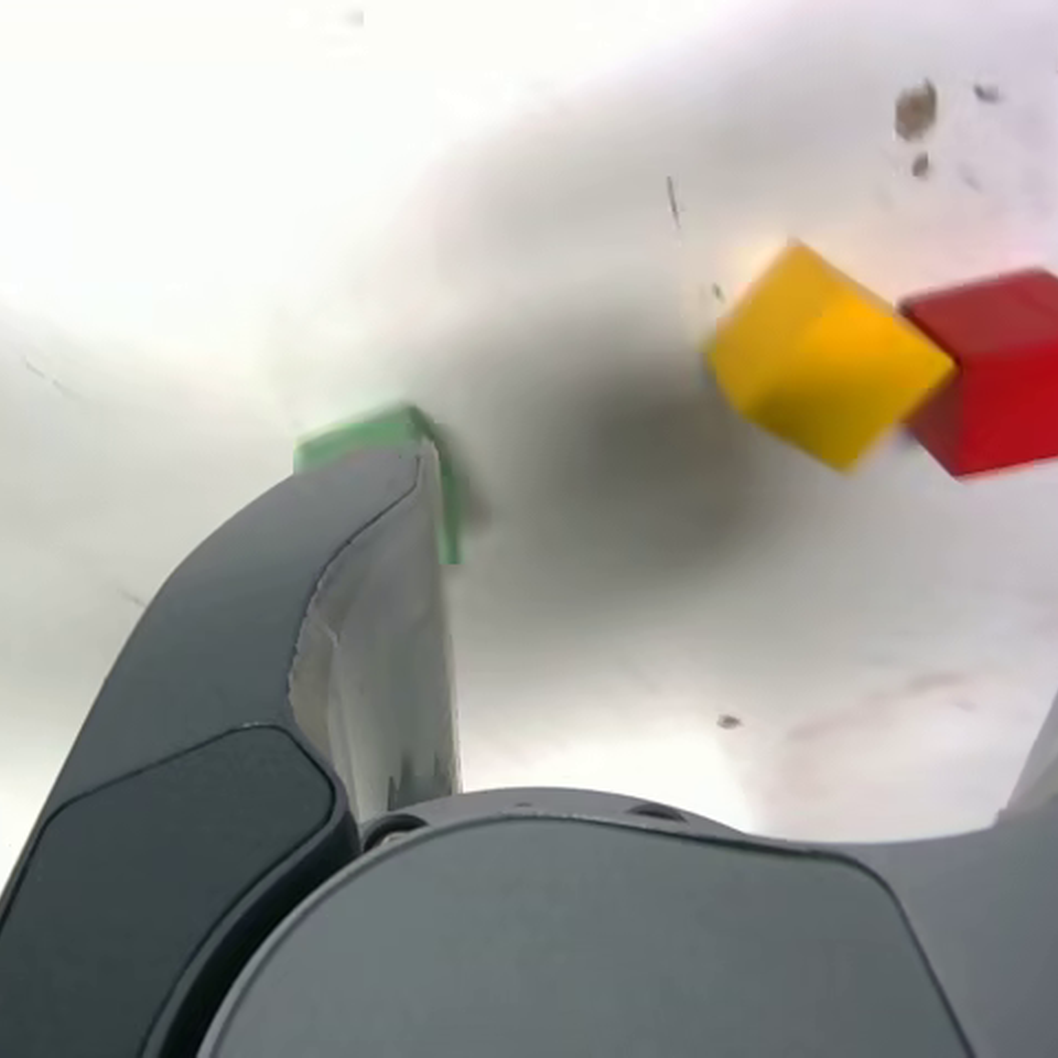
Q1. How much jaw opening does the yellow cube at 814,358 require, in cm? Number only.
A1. 5.4

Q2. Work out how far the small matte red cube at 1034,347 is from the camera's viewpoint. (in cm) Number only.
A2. 22.1

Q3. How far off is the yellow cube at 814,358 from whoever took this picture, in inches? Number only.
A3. 8.7

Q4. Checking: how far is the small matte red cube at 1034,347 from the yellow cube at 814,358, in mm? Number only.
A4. 58

